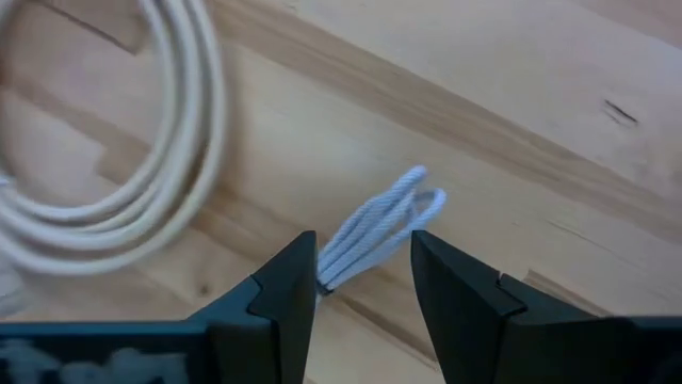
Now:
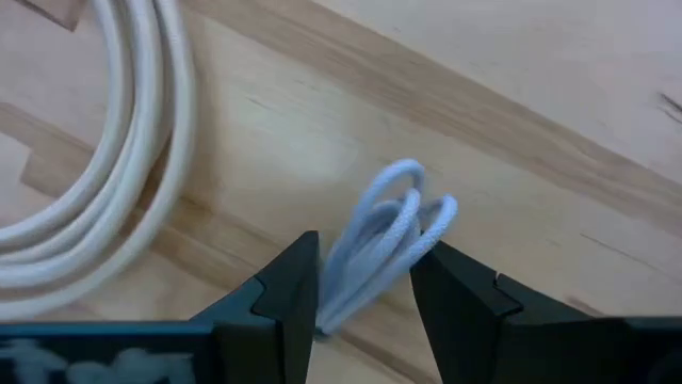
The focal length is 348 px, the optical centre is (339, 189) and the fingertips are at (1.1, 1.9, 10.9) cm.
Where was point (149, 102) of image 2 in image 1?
[193, 110]
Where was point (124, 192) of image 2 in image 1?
[173, 181]
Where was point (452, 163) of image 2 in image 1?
[434, 160]
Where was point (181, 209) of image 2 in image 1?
[216, 194]
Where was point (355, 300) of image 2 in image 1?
[351, 269]
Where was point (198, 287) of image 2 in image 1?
[227, 256]
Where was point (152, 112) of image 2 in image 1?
[196, 118]
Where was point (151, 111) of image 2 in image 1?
[195, 117]
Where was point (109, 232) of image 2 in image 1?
[159, 213]
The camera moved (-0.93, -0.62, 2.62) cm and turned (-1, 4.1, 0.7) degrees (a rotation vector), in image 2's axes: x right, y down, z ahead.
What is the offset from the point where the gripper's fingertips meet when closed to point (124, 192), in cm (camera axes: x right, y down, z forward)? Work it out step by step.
In image 1: (173, 181)
Lens distortion: small, but there's too little parallax to triangulate reliably
Depth by eye ~ 10.5 cm
Right of the camera = (x - centre x) * depth / focal length = (124 - 339) * 10.5 / 348 = -6.5 cm
Down from the camera = (y - centre y) * depth / focal length = (192 - 189) * 10.5 / 348 = 0.1 cm
From the fingertips = (right, down, depth) - fingertips = (-6.5, 0.1, 10.5) - (1.1, 1.9, 10.9) = (-7.6, -1.8, -0.4) cm
Between the fingers? no
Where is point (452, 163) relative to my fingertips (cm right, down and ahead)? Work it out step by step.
In image 1: (434, 160)
Lens distortion: small
Corrected for the turn = (434, 160) rotated by (1, -4.1, -0.7) degrees = (407, 153)
Disparity in x = 407 - 452 = -45 px
Pixels from centre = 407 - 339 = 68 px
Depth = (focal length * move right - pixels from centre * move ahead) / disparity = (348 * (-0.93) - 68 * 2.62) / (-45) = (-323.64 - 178.16) / (-45) = -501.8 / (-45) = 11.2 cm
Right of the camera = (x - centre x) * depth / focal length = (452 - 339) * 11.2 / 348 = 3.6 cm
Down from the camera = (y - centre y) * depth / focal length = (163 - 189) * 11.2 / 348 = -0.8 cm
From the fingertips = (right, down, depth) - fingertips = (3.6, -0.8, 11.2) - (1.1, 1.9, 10.9) = (2.5, -2.7, 0.3) cm
Between the fingers? no
